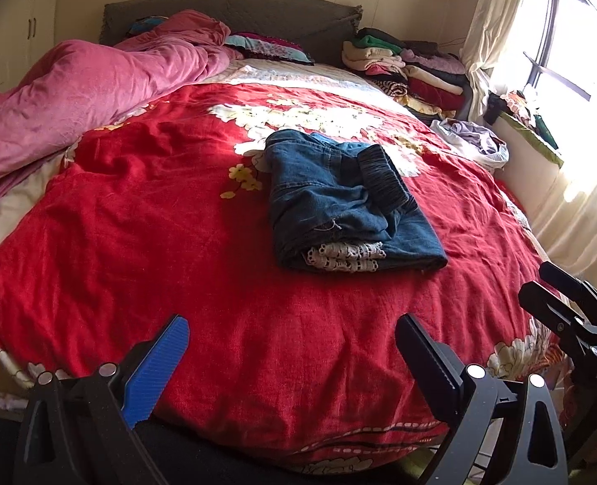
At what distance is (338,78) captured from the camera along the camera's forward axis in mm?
1166

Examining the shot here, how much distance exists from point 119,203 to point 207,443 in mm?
246

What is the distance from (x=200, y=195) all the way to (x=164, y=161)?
0.343 feet

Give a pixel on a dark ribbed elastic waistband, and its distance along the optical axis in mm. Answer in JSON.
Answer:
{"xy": [382, 175], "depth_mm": 241}

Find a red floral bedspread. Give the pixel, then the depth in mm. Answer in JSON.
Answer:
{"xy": [145, 240], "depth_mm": 200}

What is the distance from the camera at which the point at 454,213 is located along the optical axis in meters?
0.34

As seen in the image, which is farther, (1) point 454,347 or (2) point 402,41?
(2) point 402,41

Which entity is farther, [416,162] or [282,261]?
[416,162]

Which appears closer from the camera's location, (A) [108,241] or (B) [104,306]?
(B) [104,306]

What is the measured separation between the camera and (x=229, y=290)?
0.19 meters

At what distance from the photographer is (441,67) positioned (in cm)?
136.3

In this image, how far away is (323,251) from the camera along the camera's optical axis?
0.20 metres

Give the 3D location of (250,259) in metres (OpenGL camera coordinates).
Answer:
(-0.040, -0.014, -0.212)

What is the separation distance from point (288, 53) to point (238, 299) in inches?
69.13

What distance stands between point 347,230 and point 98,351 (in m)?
0.22

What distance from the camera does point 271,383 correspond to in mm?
157

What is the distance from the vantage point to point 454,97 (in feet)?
4.69

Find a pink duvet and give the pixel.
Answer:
[74, 94]

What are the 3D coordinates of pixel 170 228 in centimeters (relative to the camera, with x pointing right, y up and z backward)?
(-11.8, 1.3, -21.5)

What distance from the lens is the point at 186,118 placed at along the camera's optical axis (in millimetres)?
367
